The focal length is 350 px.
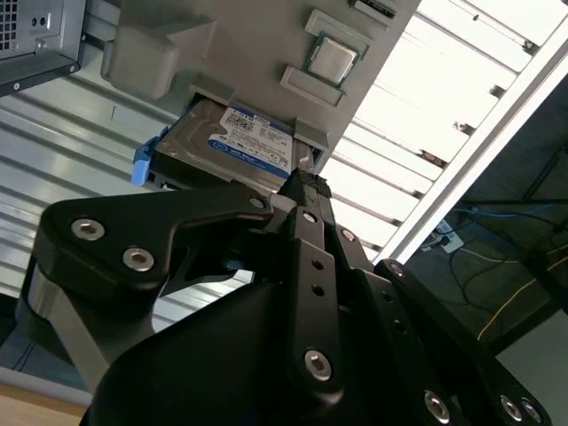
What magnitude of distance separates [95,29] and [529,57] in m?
0.378

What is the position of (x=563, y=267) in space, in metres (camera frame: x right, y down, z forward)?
(1.109, 0.227, 1.374)

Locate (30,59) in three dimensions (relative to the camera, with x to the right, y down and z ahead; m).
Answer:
(-0.192, -0.115, 0.265)

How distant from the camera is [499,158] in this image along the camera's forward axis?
1222 millimetres

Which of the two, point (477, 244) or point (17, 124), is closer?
point (17, 124)

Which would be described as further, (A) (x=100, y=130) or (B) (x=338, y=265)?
(A) (x=100, y=130)

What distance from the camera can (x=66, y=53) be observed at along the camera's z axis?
0.302m

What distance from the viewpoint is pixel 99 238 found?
7.4 centimetres

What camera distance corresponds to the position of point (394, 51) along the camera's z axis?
0.302 m

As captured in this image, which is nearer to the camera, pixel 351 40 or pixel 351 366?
pixel 351 366

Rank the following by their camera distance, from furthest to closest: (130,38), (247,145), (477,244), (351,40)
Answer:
(477,244), (351,40), (247,145), (130,38)

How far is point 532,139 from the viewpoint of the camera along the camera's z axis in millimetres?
1181

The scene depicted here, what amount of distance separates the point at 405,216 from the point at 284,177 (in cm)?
20.8

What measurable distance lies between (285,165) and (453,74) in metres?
0.186

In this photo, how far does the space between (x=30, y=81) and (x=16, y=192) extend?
7.58 inches

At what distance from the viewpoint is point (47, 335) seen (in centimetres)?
8.2

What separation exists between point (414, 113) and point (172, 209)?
0.296 metres

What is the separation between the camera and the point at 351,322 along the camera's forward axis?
9.4 centimetres

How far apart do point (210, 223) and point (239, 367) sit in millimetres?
43

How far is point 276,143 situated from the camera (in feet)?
0.901

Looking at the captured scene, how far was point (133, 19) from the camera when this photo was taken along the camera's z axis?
11.46 inches

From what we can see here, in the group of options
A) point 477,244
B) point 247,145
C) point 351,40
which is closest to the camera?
point 247,145

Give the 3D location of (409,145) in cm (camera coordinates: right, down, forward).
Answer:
(12.6, -6.5, 34.7)
